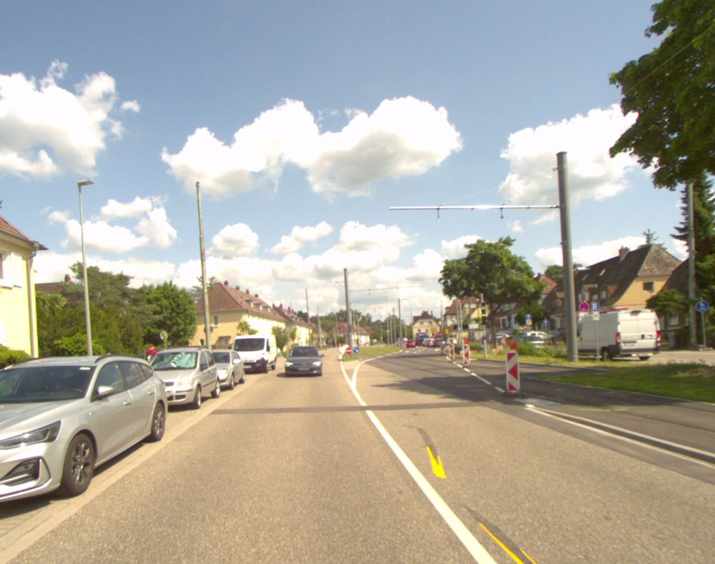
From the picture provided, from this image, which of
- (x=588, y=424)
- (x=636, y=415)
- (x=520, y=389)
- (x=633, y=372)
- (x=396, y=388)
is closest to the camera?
(x=588, y=424)

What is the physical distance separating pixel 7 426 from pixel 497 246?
39.7 metres

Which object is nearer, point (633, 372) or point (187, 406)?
point (187, 406)

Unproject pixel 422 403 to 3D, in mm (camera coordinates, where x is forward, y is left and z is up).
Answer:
(12107, -1677, -3298)

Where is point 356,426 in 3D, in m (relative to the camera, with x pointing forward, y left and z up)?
(8.96, 0.07, -2.97)

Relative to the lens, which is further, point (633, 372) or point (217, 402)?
point (633, 372)

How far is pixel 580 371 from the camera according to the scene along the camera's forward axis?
64.9 feet

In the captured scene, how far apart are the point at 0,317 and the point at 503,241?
3756 cm

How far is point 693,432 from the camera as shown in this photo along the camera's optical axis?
26.2 ft

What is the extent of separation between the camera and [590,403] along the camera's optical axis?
11.6 meters

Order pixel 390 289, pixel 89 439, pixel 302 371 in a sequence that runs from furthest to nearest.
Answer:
pixel 390 289 > pixel 302 371 > pixel 89 439

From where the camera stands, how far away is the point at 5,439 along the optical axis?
373 cm

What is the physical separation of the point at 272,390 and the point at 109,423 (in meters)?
11.1

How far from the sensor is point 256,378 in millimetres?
21406

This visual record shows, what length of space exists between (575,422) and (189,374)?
8.59 meters

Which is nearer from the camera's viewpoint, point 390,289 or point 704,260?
point 704,260

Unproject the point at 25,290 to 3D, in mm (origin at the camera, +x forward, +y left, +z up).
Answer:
(17357, 13793, -329)

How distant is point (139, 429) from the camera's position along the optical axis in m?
6.07

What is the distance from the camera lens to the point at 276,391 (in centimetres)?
1535

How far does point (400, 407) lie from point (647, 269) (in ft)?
151

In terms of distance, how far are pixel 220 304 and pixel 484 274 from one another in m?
33.7

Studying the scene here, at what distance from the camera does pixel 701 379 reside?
14.8 metres

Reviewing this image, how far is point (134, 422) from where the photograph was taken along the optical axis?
5925 mm
